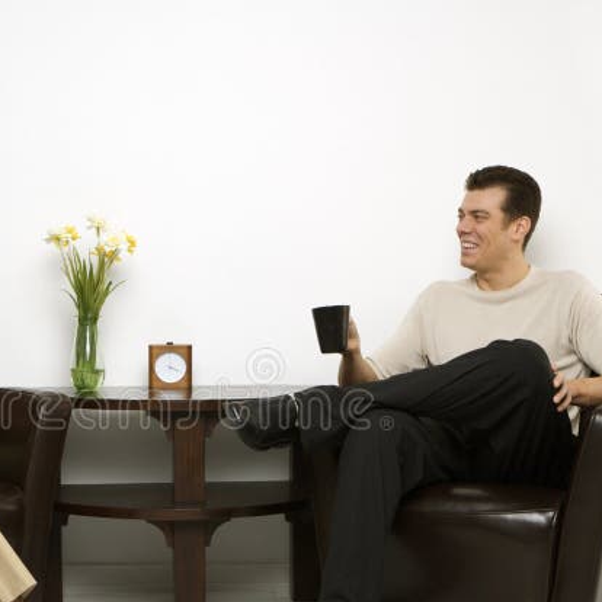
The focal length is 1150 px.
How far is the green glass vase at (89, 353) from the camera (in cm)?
338.1
